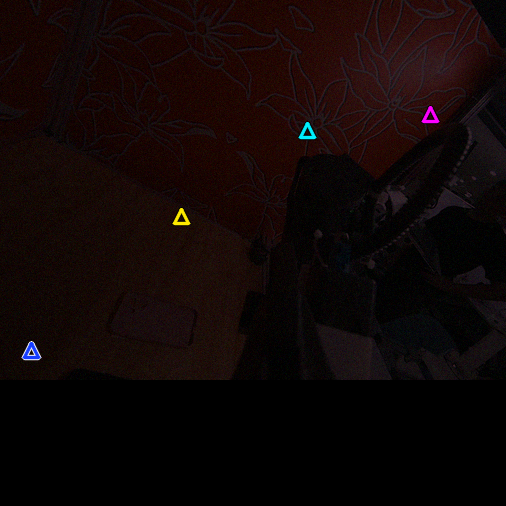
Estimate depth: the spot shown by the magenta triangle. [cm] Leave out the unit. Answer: 64.1
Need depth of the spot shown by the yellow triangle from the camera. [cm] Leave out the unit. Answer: 70.7
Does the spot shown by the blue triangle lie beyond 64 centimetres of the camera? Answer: Nope.
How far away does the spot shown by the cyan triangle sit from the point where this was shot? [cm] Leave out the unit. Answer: 68.7
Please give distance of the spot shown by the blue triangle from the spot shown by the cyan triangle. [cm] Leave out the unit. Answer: 70.9
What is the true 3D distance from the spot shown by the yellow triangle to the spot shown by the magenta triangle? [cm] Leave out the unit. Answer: 85.1
